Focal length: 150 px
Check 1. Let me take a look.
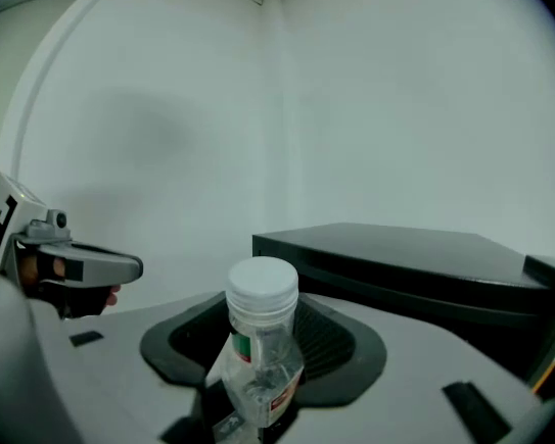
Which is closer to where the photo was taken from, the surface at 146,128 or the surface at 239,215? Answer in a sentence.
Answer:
Depth-wise, of the surface at 146,128 and the surface at 239,215, the nearer is the surface at 146,128.
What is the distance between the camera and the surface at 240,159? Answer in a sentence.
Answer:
The z-distance from the camera to the surface at 240,159 is 582 mm.
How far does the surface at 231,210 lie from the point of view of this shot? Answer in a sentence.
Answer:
The surface at 231,210 appears at a camera distance of 577 mm.
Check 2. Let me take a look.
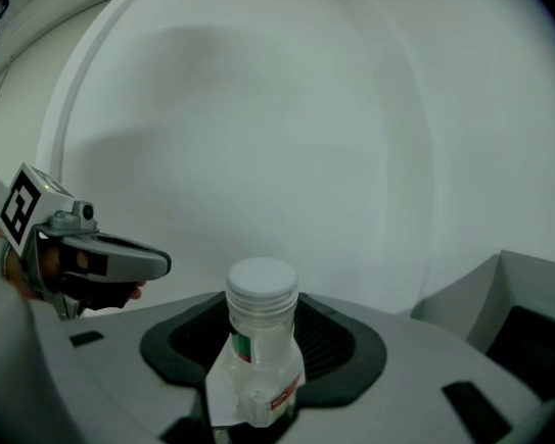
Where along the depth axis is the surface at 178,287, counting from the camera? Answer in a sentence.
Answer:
The camera is separated from the surface at 178,287 by 280 mm.
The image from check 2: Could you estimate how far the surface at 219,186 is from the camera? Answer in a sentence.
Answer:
The estimated depth of the surface at 219,186 from the camera is 285 mm.
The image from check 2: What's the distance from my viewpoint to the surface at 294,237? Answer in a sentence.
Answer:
From where the picture was taken, the surface at 294,237 is about 353 mm away.
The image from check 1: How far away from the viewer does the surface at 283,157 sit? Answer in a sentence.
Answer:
The surface at 283,157 sits 566 mm from the camera.
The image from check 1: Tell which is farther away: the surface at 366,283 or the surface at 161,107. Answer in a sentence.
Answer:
Of the pair the surface at 366,283 and the surface at 161,107, the one farther out is the surface at 161,107.
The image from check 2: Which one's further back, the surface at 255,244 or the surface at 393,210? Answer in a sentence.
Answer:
Of the two, the surface at 255,244 and the surface at 393,210, the farther is the surface at 393,210.
